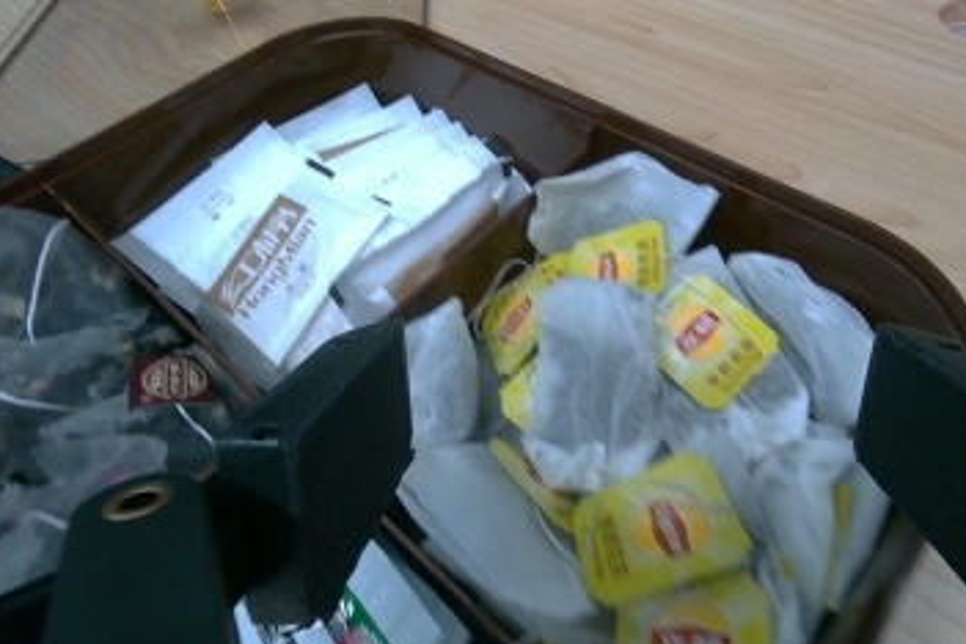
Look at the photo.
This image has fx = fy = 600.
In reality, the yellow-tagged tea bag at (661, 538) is 0.031 m wide.
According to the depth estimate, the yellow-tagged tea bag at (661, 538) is 0.117 m from the camera.
